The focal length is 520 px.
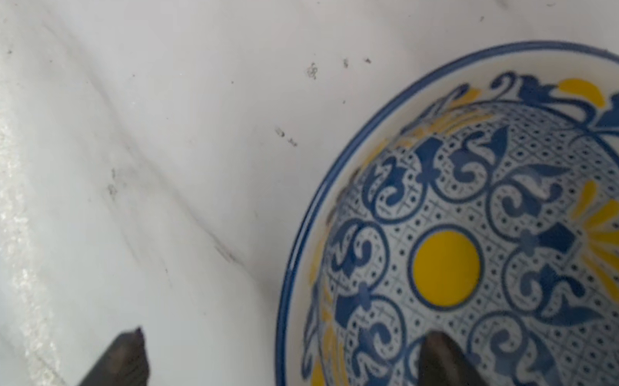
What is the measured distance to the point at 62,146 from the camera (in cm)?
15.2

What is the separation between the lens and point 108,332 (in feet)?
0.54

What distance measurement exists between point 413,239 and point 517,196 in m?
0.03

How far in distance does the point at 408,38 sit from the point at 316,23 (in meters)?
0.03

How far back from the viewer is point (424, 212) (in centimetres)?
16.6

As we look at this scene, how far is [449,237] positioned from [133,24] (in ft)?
0.38

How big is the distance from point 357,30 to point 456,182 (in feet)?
0.18

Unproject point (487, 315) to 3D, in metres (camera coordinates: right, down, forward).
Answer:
(0.054, 0.033, 0.174)

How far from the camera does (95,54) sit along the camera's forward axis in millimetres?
148

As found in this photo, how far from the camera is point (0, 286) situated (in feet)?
0.51

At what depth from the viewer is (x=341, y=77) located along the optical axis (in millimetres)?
163

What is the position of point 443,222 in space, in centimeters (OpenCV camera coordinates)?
(4.1, 0.7, 16.7)

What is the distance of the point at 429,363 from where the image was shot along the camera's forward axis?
10.1 cm

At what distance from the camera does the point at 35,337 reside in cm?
16.1

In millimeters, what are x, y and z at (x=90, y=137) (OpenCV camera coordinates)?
(-67, -16, 153)

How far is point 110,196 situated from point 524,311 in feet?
0.43

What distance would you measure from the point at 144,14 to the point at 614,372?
0.543 ft

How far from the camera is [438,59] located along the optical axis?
0.553 ft
